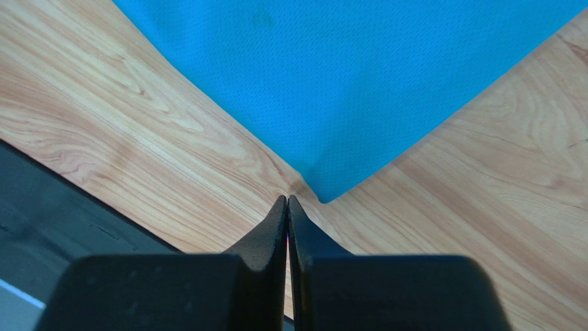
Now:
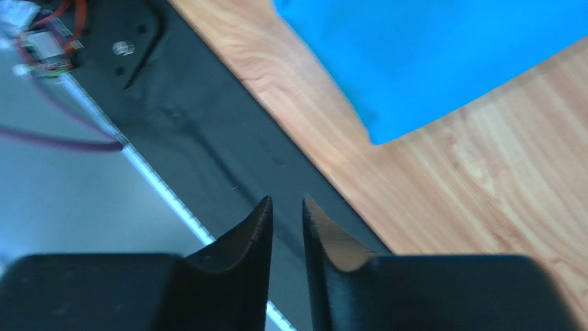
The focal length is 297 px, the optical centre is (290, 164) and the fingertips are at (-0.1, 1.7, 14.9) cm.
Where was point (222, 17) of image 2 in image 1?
[8, 115]
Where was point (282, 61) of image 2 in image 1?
[90, 150]
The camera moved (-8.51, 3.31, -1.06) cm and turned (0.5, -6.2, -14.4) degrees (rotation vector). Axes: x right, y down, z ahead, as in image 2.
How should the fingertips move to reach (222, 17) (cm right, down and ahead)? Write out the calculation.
Match in image 1: (8, 115)
Lens distortion: small
Corrected for the turn = (8, 115) rotated by (-0.5, 6.2, 14.4) degrees = (82, 63)
Parallax in x = 82 - 222 = -140 px
Pixels from centre = 82 - 290 = -208 px
Depth = (focal length · move right - pixels from centre · move ahead) / parallax = (297 · (-8.51) - (-208) · (-1.06)) / (-140) = (-2527.47 - 220.48) / (-140) = -2747.95 / (-140) = 19.6 cm
Right of the camera = (x - centre x) · depth / focal length = (222 - 290) · 19.6 / 297 = -4.5 cm
Down from the camera = (y - centre y) · depth / focal length = (17 - 164) · 19.6 / 297 = -9.7 cm
From the fingertips = (right, down, depth) - fingertips = (-4.5, -9.7, 19.6) - (-0.1, 1.7, 14.9) = (-4.4, -11.4, 4.7) cm
Between the fingers? no
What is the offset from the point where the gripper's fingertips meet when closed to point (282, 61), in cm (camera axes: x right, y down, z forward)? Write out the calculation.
Match in image 1: (90, 150)
Lens distortion: small
Corrected for the turn = (90, 150) rotated by (-0.5, 6.2, 14.4) degrees = (142, 111)
Parallax in x = 142 - 282 = -140 px
Pixels from centre = 142 - 290 = -148 px
Depth = (focal length · move right - pixels from centre · move ahead) / parallax = (297 · (-8.51) - (-148) · (-1.06)) / (-140) = (-2527.47 - 156.88) / (-140) = -2684.35 / (-140) = 19.2 cm
Right of the camera = (x - centre x) · depth / focal length = (282 - 290) · 19.2 / 297 = -0.5 cm
Down from the camera = (y - centre y) · depth / focal length = (61 - 164) · 19.2 / 297 = -6.7 cm
From the fingertips = (right, down, depth) - fingertips = (-0.5, -6.7, 19.2) - (-0.1, 1.7, 14.9) = (-0.4, -8.4, 4.3) cm
Between the fingers? no
